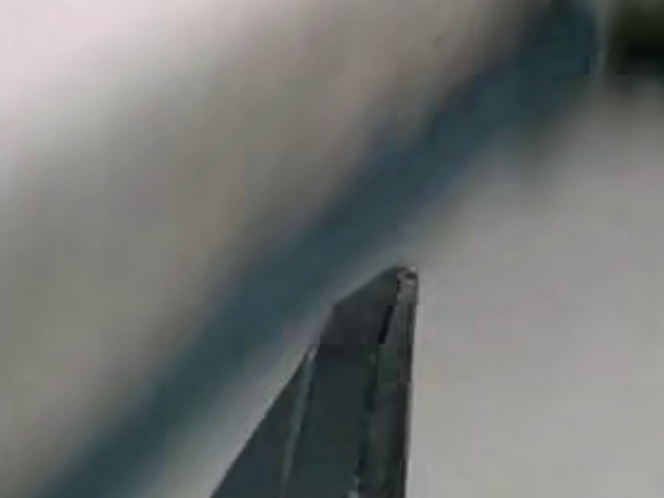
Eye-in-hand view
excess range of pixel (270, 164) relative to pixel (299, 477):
76 centimetres.
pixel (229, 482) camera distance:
8 centimetres.
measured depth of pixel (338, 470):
8 centimetres.
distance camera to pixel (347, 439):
8 centimetres.
